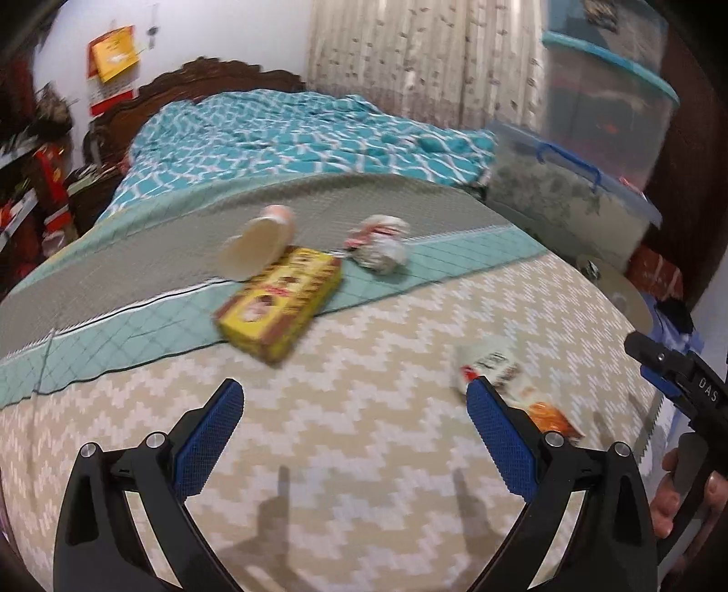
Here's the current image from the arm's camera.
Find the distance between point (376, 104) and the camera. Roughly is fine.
146 cm.
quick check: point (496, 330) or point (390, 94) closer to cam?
Point (496, 330).
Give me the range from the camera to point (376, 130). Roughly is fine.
94 cm.
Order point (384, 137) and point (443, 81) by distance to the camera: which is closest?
Point (384, 137).
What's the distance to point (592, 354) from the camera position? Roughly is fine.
23 cm.
